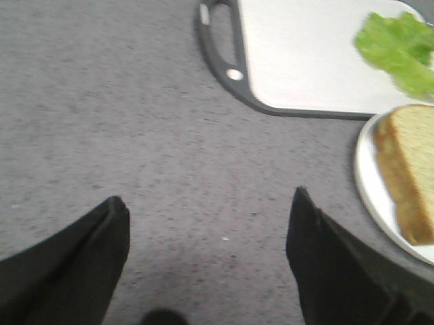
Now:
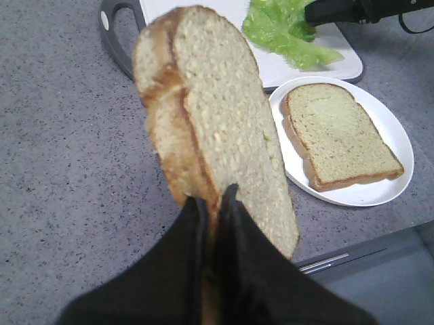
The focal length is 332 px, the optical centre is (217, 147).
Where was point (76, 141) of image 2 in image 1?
[152, 139]
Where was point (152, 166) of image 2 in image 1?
[228, 182]
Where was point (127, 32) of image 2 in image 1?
[221, 30]
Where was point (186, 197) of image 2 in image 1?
moved
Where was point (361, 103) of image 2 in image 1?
out of view
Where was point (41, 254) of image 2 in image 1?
hidden
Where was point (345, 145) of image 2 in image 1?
out of view
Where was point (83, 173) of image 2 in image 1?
[156, 177]
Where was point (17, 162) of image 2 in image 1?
[91, 151]
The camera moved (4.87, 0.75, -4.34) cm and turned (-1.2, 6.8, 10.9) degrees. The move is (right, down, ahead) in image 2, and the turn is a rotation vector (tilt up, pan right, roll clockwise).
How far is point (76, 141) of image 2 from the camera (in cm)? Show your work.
Same point in image 1: (152, 139)
Lens distortion: small
Without the rotation = (152, 139) rotated by (1.2, -6.8, -10.9) degrees = (109, 148)
Shift in x = 109 − 76 = 33 px
Pixels from centre = 109 − 217 = -108 px
Depth = (focal length × move right − pixels from centre × move ahead) ÷ shift = (332 × 4.87 − (-108) × (-4.34)) ÷ 33 = (1616.84 − 468.72) ÷ 33 = 1148.12 ÷ 33 = 34.8 cm
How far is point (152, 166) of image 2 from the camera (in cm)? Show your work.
Same point in image 1: (228, 182)
Lens distortion: small
Without the rotation = (228, 182) rotated by (1.2, -6.8, -10.9) degrees = (195, 176)
Shift in x = 195 − 152 = 43 px
Pixels from centre = 195 − 217 = -22 px
Depth = (focal length × move right − pixels from centre × move ahead) ÷ shift = (332 × 4.87 − (-22) × (-4.34)) ÷ 43 = (1616.84 − 95.48) ÷ 43 = 1521.36 ÷ 43 = 35.4 cm
